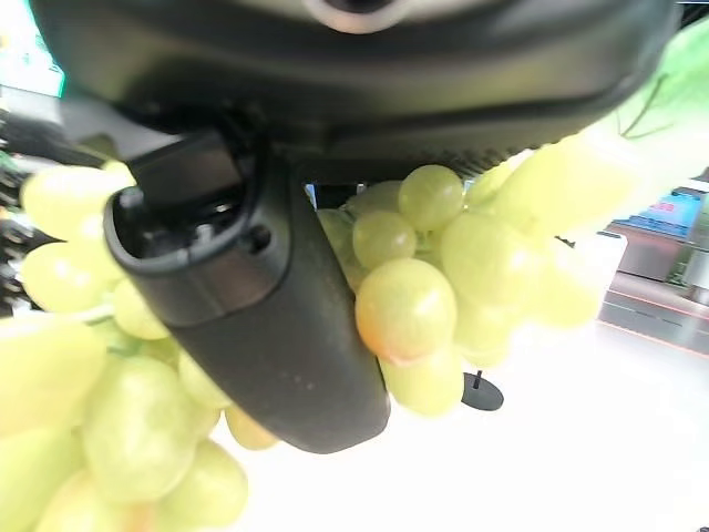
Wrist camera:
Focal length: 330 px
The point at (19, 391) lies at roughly 65 millimeters from the camera.
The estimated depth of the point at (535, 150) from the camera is 67 millimeters.
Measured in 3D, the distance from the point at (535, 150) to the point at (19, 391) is 114 millimeters.
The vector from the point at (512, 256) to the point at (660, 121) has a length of 50 millimeters.
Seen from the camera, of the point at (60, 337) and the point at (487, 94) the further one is the point at (60, 337).
